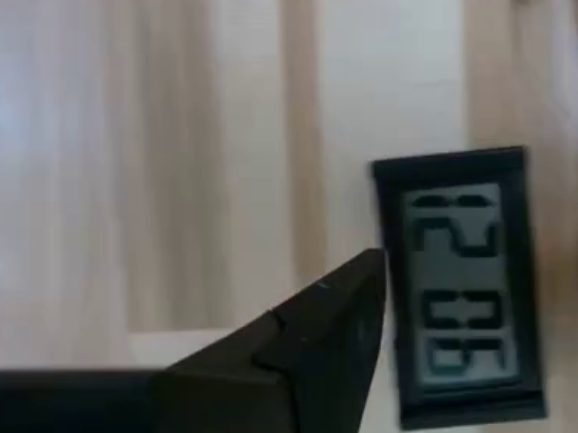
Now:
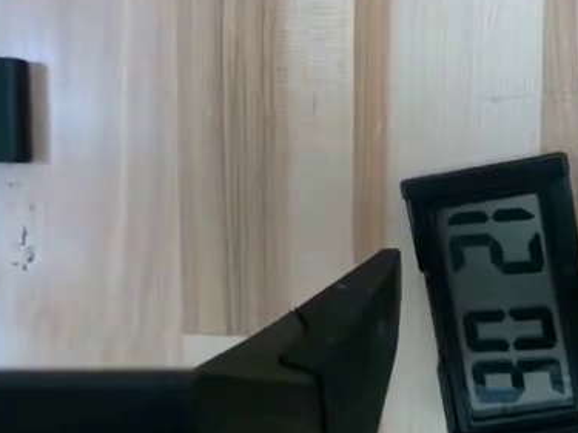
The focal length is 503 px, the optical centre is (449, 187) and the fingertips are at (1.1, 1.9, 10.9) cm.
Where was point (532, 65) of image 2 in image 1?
[453, 53]
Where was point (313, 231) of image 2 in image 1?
[254, 220]
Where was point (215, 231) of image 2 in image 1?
[154, 229]
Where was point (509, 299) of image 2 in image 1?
[464, 281]
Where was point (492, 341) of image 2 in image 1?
[445, 319]
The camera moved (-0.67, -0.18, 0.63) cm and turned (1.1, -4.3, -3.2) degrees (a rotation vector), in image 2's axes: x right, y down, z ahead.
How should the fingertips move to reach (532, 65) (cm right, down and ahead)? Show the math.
In image 1: (453, 53)
Lens distortion: small
Without the rotation = (453, 53) rotated by (-1.1, 4.3, 3.2) degrees = (498, 64)
Parallax in x = 498 - 532 = -34 px
Pixels from centre = 498 - 449 = 49 px
Depth = (focal length * move right - pixels from centre * move ahead) / parallax = (503 * (-0.67) - 49 * 0.63) / (-34) = (-337.01 - 30.87) / (-34) = -367.88 / (-34) = 10.8 cm
Right of the camera = (x - centre x) * depth / focal length = (532 - 449) * 10.8 / 503 = 1.8 cm
Down from the camera = (y - centre y) * depth / focal length = (65 - 187) * 10.8 / 503 = -2.6 cm
From the fingertips = (right, down, depth) - fingertips = (1.8, -2.6, 10.8) - (1.1, 1.9, 10.9) = (0.7, -4.5, -0.1) cm
Between the fingers? no
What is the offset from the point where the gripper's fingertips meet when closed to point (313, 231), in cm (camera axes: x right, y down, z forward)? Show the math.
In image 1: (254, 220)
Lens distortion: small
Without the rotation = (254, 220) rotated by (-1.1, 4.3, 3.2) degrees = (294, 219)
Parallax in x = 294 - 313 = -19 px
Pixels from centre = 294 - 449 = -155 px
Depth = (focal length * move right - pixels from centre * move ahead) / parallax = (503 * (-0.67) - (-155) * 0.63) / (-19) = (-337.01 - (-97.65)) / (-19) = -239.36 / (-19) = 12.6 cm
Right of the camera = (x - centre x) * depth / focal length = (313 - 449) * 12.6 / 503 = -3.4 cm
Down from the camera = (y - centre y) * depth / focal length = (231 - 187) * 12.6 / 503 = 1.1 cm
From the fingertips = (right, down, depth) - fingertips = (-3.4, 1.1, 12.6) - (1.1, 1.9, 10.9) = (-4.5, -0.8, 1.7) cm
Between the fingers? no
